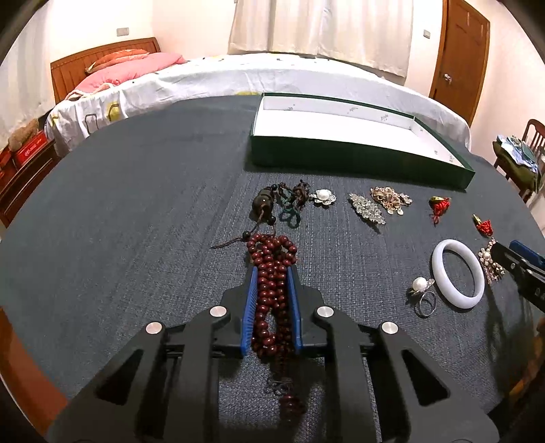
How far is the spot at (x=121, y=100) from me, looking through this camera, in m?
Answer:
0.541
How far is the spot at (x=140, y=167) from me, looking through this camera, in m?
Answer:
0.216
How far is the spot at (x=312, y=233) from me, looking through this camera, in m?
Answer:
0.157
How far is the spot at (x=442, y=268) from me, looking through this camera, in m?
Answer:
0.122
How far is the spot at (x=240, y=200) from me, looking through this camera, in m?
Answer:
0.178
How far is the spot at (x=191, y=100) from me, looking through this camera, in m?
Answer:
0.499
